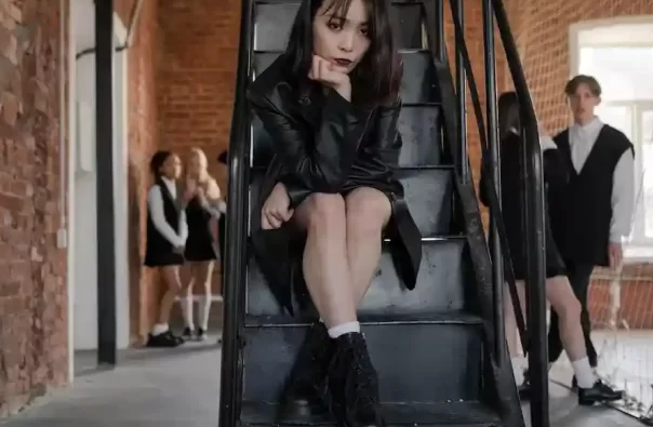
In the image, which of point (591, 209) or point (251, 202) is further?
point (591, 209)

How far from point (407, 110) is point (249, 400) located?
1134 mm

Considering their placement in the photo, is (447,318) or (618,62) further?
(618,62)

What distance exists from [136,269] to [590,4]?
392cm

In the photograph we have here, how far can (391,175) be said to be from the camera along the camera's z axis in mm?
2256

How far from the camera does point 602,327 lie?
6.88 m

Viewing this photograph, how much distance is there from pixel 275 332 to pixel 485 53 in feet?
2.99

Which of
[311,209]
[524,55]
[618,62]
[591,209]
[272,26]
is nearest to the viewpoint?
[311,209]

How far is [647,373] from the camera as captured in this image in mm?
4868

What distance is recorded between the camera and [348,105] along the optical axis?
7.06ft

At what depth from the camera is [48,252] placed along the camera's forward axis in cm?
419

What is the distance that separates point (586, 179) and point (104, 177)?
2.71m

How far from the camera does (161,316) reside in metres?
6.71

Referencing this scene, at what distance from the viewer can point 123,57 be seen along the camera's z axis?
20.5 feet

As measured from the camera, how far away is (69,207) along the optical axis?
4547 mm

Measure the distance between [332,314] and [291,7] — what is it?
5.38ft

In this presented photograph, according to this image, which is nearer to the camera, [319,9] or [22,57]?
[319,9]

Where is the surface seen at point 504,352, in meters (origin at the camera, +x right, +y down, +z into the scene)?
(0.43, 0.34, 2.20)

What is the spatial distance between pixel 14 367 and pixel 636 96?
560 cm

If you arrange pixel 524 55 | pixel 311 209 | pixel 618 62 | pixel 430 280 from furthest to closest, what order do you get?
1. pixel 618 62
2. pixel 524 55
3. pixel 430 280
4. pixel 311 209

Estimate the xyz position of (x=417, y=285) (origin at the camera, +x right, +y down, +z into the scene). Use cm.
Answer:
(25, 20, 247)

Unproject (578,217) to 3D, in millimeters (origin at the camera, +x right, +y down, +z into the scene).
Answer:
(1164, 19, 4170)

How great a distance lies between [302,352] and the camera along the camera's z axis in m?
2.20
